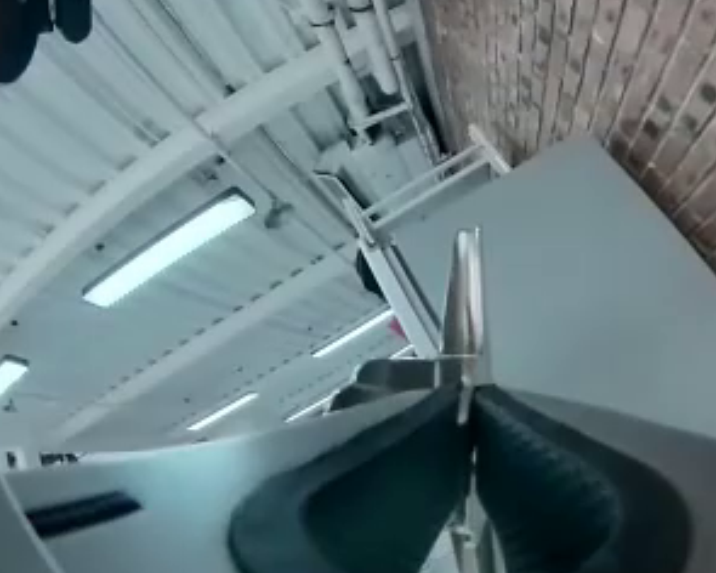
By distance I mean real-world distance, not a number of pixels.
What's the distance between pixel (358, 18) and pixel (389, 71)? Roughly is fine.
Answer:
0.3 m
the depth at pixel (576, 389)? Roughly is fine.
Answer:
0.5 m
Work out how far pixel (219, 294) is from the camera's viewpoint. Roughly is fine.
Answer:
3.4 m
